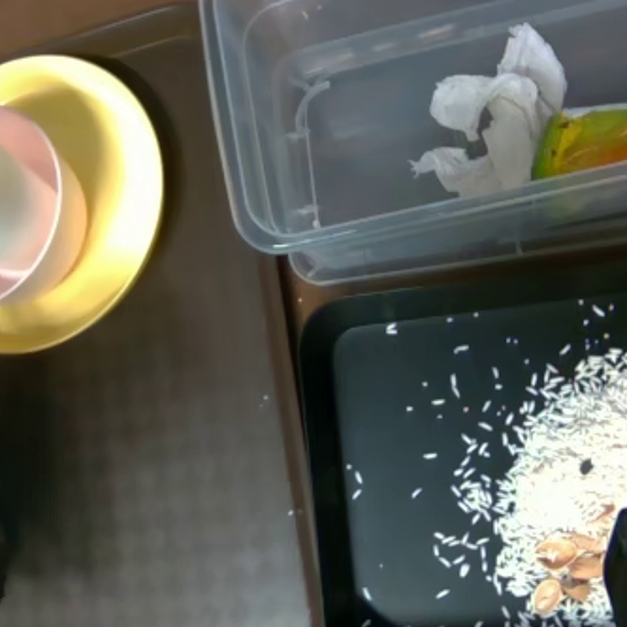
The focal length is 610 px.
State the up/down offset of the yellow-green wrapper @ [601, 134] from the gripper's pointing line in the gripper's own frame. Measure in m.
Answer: It's 0.04 m up.
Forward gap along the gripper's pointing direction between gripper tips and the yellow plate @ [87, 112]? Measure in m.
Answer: Looks like 0.33 m.
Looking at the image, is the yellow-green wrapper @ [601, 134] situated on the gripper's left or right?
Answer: I'd say right.
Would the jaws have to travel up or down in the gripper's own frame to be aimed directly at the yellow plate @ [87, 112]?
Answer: Shift up.
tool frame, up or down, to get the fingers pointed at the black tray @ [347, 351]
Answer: It's down.
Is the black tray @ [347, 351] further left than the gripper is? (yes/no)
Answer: No
